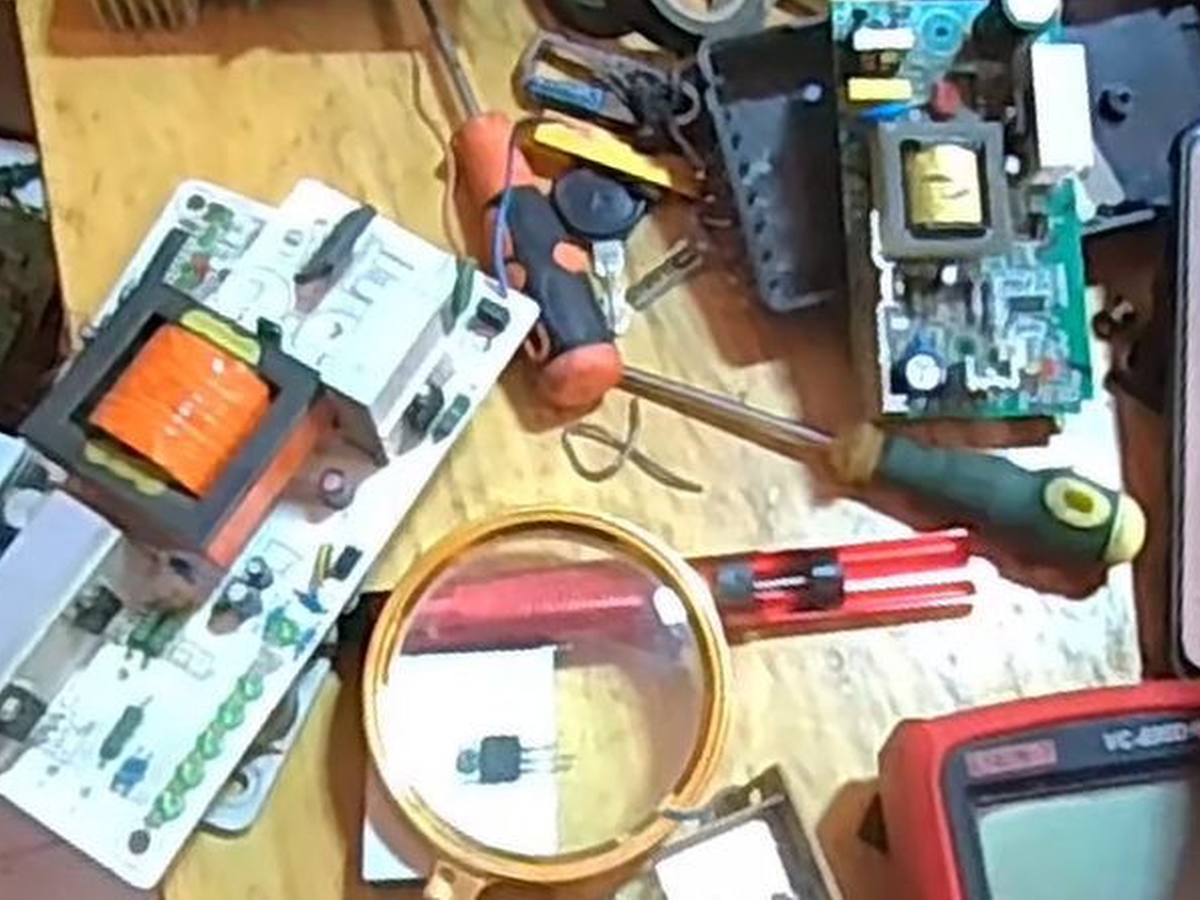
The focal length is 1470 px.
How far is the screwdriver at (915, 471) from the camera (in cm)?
42.1
